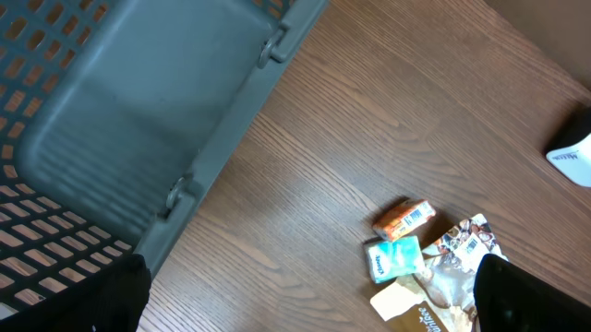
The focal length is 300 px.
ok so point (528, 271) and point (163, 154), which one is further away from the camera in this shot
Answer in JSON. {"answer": "point (528, 271)"}
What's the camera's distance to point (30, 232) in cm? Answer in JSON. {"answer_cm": 29.9}
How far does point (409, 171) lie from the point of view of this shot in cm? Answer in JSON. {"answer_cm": 46.3}
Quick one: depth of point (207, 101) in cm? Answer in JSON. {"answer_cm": 41.6}
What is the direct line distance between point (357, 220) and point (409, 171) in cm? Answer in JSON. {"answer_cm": 11.1}
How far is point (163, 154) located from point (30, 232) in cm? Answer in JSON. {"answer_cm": 16.2}
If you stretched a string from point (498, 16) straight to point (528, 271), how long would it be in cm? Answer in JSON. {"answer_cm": 41.9}
